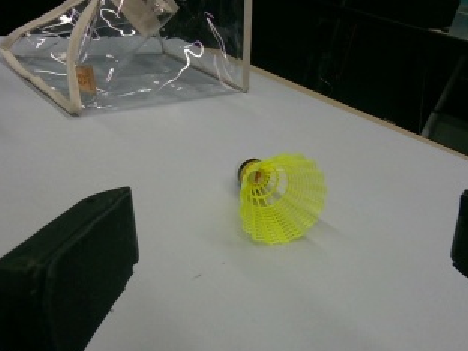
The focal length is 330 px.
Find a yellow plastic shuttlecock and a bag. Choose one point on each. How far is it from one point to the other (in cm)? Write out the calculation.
Yellow plastic shuttlecock: at (284, 189), depth ≈ 27.4 cm
Bag: at (158, 48), depth ≈ 56.8 cm
Offset in the image plane ≈ 31.3 cm
Depth offset = 56.8 − 27.4 = 29.4 cm
Straight-line distance = √(offset in the image plane² + depth offset²) = √(31.3² + 29.4²) = 42.9 cm
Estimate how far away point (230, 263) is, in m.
0.206
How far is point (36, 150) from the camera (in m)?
0.266
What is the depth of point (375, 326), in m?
0.188
